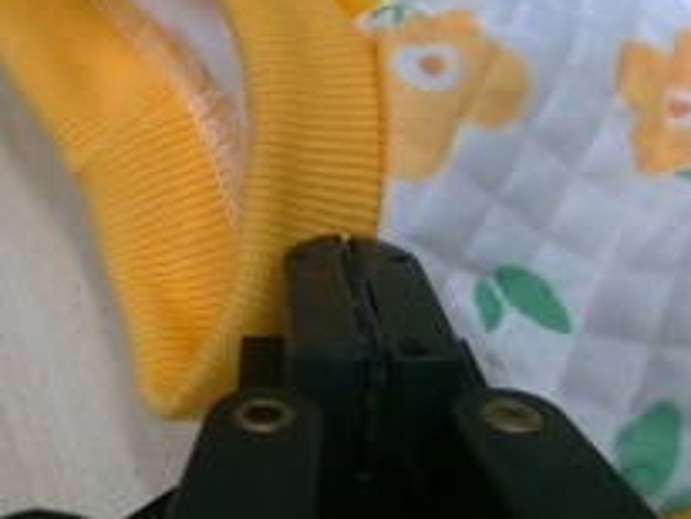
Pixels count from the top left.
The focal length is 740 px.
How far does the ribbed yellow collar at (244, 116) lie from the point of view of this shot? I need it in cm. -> 9.8
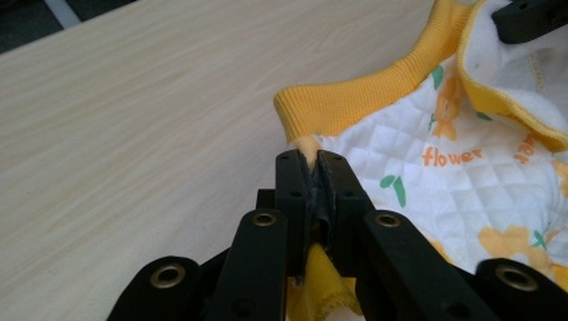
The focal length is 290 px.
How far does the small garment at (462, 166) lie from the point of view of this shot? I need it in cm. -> 14.1
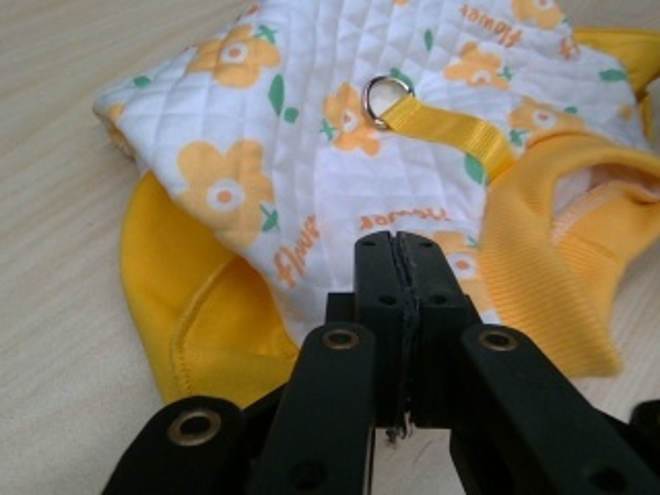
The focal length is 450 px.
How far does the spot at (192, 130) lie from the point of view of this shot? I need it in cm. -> 11.1
